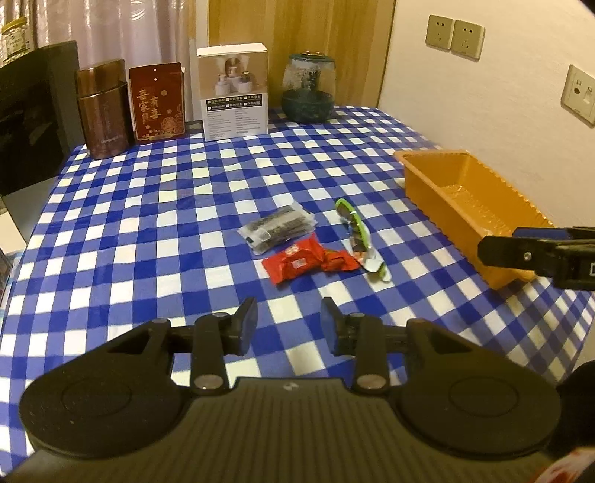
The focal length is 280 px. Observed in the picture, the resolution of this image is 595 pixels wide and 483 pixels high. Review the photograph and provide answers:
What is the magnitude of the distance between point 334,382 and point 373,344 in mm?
22

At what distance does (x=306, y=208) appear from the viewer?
1.263 feet

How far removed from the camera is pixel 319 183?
0.435 m

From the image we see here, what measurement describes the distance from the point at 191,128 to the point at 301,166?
0.296 metres

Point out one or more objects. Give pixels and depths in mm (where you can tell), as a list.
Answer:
- glass jar (308, 88)
- red box (158, 101): 464 mm
- green-and-white wrapper (359, 237): 309 mm
- smaller red wrapper (340, 262): 295 mm
- red packet (295, 262): 285 mm
- brown tin (104, 108): 409 mm

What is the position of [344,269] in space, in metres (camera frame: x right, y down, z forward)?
(0.061, 0.038, 0.300)

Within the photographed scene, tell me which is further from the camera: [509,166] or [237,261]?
[509,166]

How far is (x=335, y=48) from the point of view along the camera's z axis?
611mm

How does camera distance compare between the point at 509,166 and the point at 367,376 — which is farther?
the point at 509,166

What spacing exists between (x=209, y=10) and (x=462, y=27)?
0.574 m

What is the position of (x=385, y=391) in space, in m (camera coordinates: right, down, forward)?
(0.023, 0.038, 0.056)

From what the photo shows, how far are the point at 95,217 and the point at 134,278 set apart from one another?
0.151m

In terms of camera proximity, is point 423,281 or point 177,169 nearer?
point 423,281

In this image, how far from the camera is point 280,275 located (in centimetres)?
27.8

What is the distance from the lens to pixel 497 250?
5.57 inches

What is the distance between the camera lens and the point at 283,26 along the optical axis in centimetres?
52.8

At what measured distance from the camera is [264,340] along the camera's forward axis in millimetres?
239

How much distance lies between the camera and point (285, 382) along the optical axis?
2.39 inches
